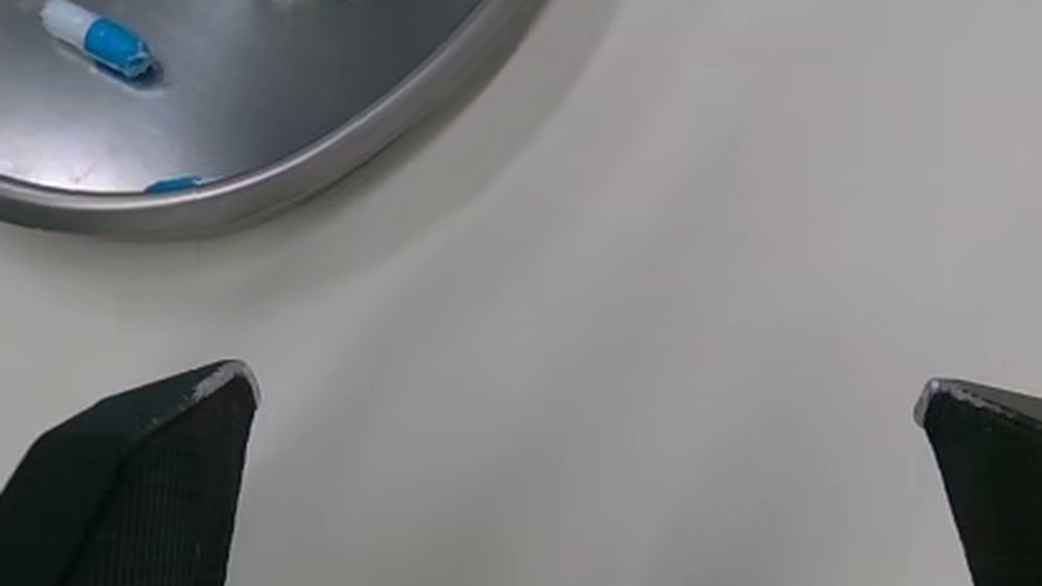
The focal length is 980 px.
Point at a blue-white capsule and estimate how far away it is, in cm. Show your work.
Pixel: (91, 33)
Opposite edges: (42, 8), (151, 66)
Size in the image = √((151 - 42)² + (66 - 8)²) = 123 px
Actual size ≈ 2.5 cm
Distance = focal length · actual size / size in the image = 980 · 2.5 / 123 = 19.9 cm
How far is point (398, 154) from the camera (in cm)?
19.0
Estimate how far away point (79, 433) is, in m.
0.07
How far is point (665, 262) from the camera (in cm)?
19.0
